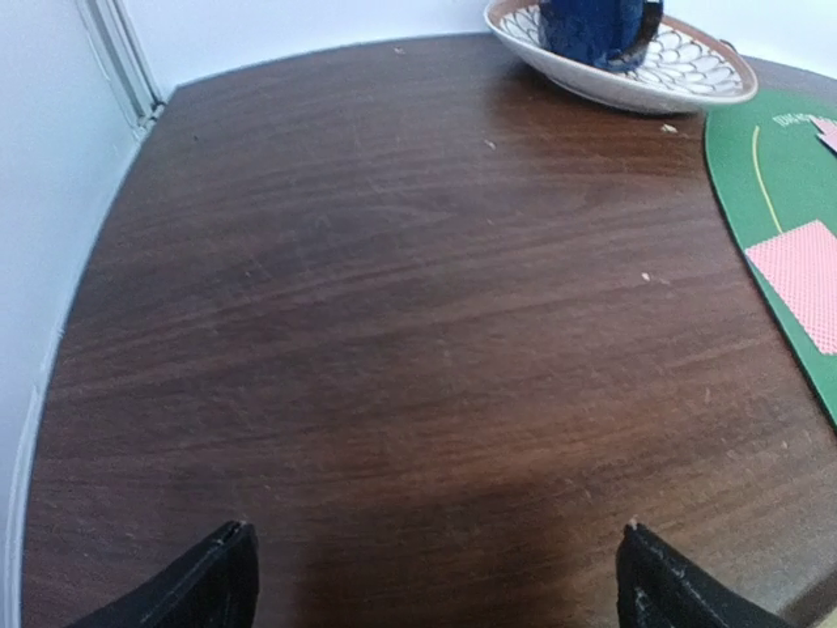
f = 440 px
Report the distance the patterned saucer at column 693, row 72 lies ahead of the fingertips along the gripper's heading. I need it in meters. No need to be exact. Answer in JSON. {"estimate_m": 0.27}
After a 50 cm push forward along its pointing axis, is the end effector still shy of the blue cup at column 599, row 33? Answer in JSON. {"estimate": false}
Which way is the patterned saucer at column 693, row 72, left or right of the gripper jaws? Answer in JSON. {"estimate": "right"}
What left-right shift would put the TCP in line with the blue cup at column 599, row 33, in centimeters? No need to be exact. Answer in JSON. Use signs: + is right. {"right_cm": 11}
